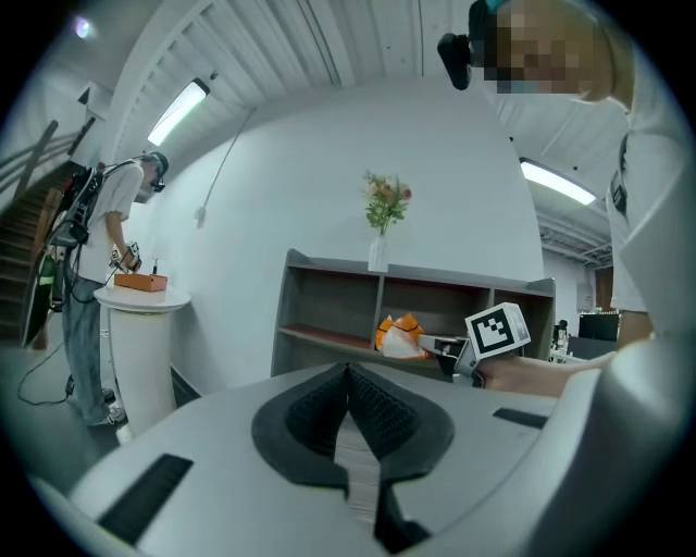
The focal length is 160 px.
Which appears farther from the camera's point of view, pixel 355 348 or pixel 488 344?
pixel 355 348

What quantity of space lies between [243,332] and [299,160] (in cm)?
97.6

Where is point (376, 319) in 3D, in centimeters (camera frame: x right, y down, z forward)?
(7.8, 11.2, 43.9)

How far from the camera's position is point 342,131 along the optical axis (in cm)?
75.6

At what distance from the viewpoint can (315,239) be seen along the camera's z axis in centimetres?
67.9

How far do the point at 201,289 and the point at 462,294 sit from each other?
1.386 metres

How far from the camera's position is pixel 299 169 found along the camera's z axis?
0.778 metres

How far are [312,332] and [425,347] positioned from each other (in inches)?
14.48

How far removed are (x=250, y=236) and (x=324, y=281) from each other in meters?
0.522

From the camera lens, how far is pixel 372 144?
68.9cm

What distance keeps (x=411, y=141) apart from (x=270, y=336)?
114.8 cm

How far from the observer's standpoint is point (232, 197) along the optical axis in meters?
0.905

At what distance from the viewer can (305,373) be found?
0.294 feet

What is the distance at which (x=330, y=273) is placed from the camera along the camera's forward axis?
21.50 inches

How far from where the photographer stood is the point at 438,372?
0.463 meters

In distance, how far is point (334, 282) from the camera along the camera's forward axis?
60.9 cm

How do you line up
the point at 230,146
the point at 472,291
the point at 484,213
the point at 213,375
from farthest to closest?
the point at 230,146
the point at 213,375
the point at 484,213
the point at 472,291

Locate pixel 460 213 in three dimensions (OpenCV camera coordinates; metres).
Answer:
(0.436, -0.253, 0.543)

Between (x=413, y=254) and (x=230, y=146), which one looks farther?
(x=230, y=146)

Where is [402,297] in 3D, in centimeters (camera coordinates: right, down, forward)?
(18.9, 6.6, 55.1)

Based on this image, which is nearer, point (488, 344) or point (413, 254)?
point (488, 344)

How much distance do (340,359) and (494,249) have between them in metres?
0.706

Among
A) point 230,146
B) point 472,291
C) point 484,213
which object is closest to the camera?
point 472,291
